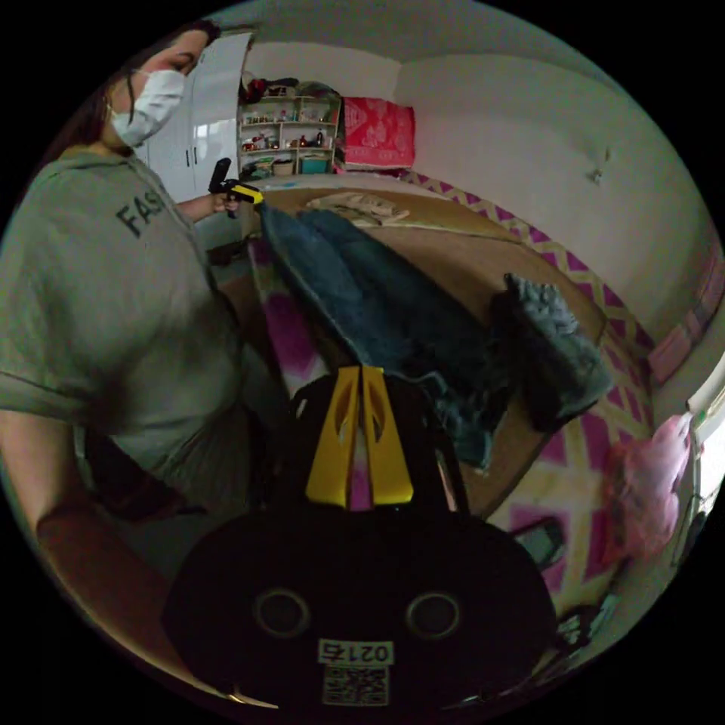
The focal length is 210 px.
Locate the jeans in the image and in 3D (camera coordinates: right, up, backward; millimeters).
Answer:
(355, 294), at (-25, 171, -493)

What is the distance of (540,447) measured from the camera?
332 mm

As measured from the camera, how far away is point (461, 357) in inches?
15.58

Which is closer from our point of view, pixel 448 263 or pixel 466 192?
pixel 448 263

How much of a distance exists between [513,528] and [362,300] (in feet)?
1.802

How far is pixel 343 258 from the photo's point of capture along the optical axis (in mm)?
596

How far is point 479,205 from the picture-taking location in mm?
1616

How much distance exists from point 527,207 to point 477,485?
2199mm

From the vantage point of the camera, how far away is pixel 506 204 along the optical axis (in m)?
1.380

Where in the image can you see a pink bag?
[649,483]

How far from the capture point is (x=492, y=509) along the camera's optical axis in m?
0.267

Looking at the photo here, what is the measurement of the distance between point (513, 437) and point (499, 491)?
109mm

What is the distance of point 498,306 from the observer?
484 mm

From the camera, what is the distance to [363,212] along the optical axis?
813mm

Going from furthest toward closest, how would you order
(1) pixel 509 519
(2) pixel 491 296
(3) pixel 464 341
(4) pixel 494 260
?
(4) pixel 494 260 > (2) pixel 491 296 > (3) pixel 464 341 > (1) pixel 509 519

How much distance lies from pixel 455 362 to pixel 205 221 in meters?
3.177

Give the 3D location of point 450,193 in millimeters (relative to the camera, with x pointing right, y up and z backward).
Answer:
(953, 1950, -1842)

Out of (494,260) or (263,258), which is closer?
(263,258)

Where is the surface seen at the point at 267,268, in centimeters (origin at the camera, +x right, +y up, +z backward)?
(-27.8, 28.0, -53.8)
